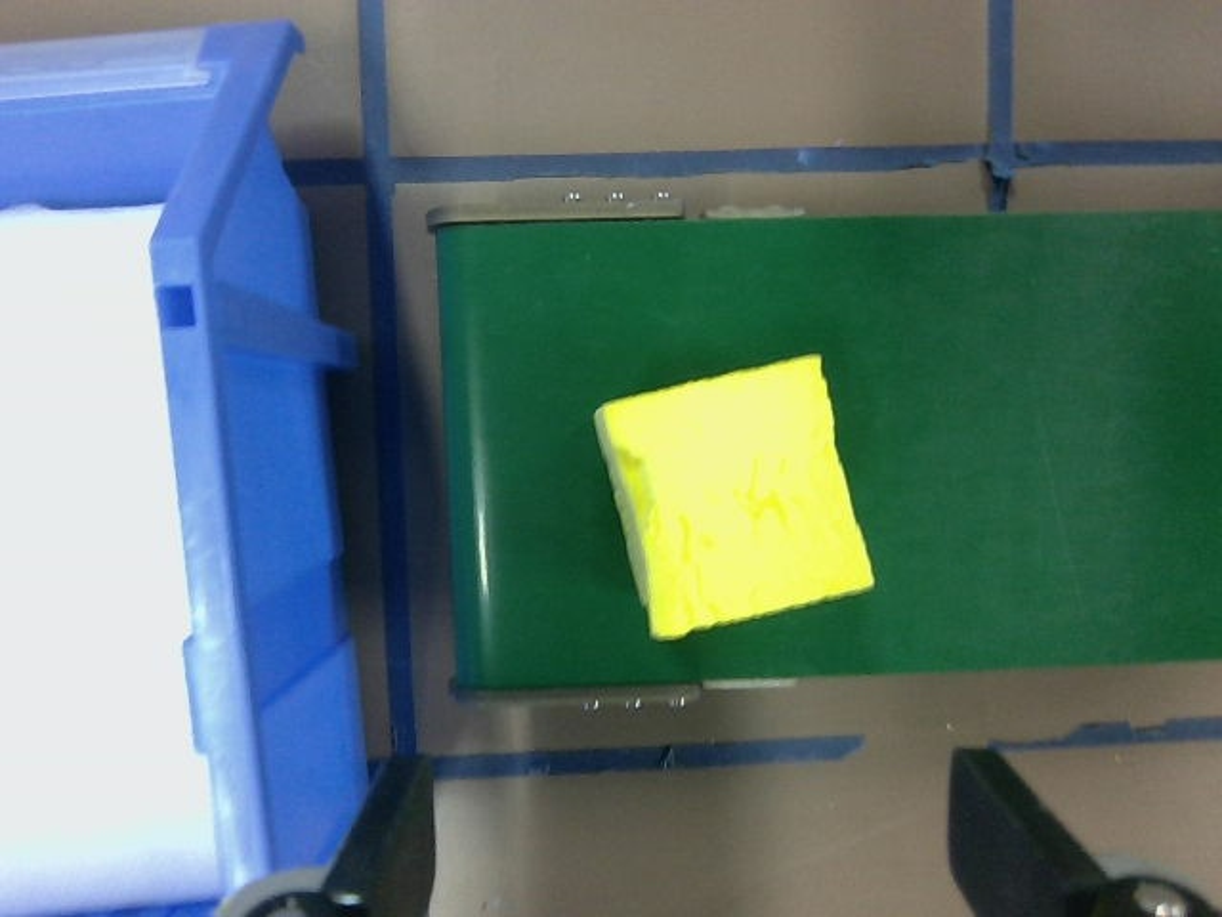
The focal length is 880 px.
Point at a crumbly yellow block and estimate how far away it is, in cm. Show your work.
Location: (728, 476)
Edge pixels: (704, 379), (761, 614)
Span in the image = sqrt((761 - 704)^2 + (614 - 379)^2) = 242 px
Actual span: about 7.4 cm
Distance from the camera = focal length * actual span / span in the image = 880 * 7.4 / 242 = 26.9 cm
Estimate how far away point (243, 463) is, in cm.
23.5
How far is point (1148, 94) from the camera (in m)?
0.346
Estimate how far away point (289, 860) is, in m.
0.239
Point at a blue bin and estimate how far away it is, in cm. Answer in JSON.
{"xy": [134, 119], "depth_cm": 28.0}
